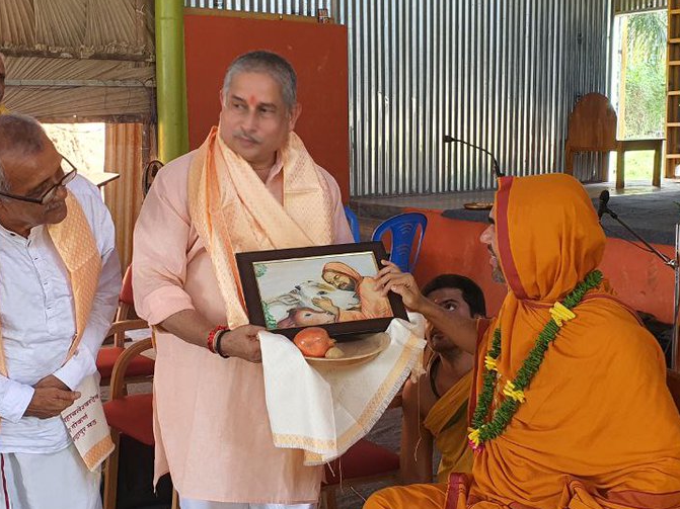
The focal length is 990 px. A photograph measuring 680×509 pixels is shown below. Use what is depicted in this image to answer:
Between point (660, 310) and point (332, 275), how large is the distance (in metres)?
4.16

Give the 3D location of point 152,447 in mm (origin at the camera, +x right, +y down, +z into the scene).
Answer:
(-722, 746, 3814)

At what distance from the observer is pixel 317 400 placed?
227 centimetres

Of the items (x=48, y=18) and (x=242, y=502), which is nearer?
(x=242, y=502)

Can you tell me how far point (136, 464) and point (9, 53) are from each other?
158 inches

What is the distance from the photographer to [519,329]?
7.71 feet

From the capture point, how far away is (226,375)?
8.20ft

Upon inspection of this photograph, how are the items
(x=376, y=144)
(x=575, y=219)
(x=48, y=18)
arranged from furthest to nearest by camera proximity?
(x=376, y=144)
(x=48, y=18)
(x=575, y=219)

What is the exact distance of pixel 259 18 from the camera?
8.39 meters

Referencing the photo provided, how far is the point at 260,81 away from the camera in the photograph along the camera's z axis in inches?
93.7

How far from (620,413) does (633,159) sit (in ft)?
52.3

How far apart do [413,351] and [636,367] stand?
0.53 m

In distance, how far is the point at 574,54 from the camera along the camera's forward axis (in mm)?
11887

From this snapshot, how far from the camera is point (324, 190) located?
258 centimetres

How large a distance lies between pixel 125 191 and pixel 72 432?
5.58m

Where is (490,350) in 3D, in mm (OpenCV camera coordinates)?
(375, 239, 2447)

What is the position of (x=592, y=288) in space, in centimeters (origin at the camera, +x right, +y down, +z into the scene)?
(59, 8, 230)

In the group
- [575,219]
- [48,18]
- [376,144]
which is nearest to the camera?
[575,219]

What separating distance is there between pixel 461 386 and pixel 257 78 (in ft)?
4.17

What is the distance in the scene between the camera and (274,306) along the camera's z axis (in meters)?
2.34

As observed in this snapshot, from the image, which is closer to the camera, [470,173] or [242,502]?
[242,502]

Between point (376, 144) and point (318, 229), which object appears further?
point (376, 144)

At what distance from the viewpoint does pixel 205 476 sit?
8.14ft
